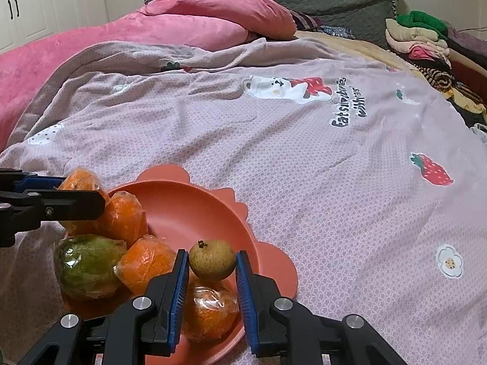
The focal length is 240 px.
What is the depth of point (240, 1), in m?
0.639
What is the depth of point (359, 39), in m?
1.203
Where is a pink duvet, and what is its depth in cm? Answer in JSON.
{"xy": [180, 17], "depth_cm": 48.5}
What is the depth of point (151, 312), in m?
0.073
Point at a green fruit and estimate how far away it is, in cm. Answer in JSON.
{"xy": [211, 259], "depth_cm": 11.1}
